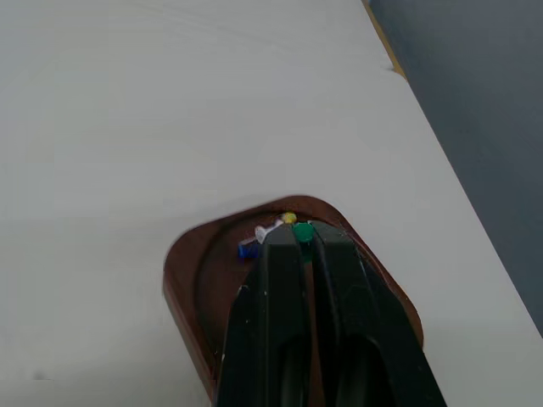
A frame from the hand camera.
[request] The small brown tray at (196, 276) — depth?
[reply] Approx. 0.134 meters
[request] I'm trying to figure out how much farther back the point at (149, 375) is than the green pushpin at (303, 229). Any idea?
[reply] Approx. 0.032 meters
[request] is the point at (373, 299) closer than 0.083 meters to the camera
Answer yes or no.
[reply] Yes
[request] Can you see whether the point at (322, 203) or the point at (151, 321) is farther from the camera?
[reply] The point at (322, 203)
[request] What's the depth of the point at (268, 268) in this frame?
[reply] Approx. 0.070 meters
